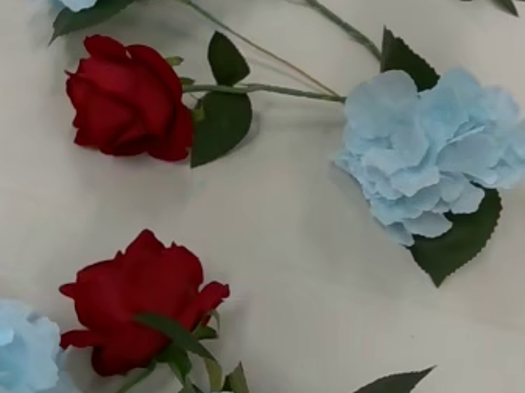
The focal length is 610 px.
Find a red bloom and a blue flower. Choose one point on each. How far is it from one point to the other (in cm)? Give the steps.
Red bloom: pixel (109, 300), depth: about 32.4 cm
Blue flower: pixel (410, 158), depth: about 45.8 cm
Gap across the image: about 19.2 cm
Depth gap = 45.8 - 32.4 = 13.4 cm
Total distance = sqrt(gap across the image^2 + depth gap^2) = sqrt(19.2^2 + 13.4^2) = 23.4 cm
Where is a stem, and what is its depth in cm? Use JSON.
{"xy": [368, 44], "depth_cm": 61.5}
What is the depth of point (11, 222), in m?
0.384
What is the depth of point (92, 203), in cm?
41.1
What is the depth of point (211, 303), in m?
0.350
